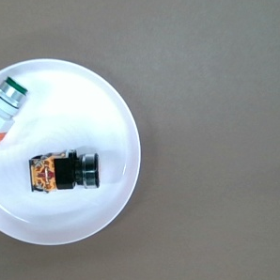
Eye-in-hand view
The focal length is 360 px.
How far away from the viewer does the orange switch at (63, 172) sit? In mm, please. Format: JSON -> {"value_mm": 340}
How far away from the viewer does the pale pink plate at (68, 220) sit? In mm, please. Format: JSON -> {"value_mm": 370}
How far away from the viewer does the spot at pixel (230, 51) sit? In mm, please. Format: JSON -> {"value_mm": 374}
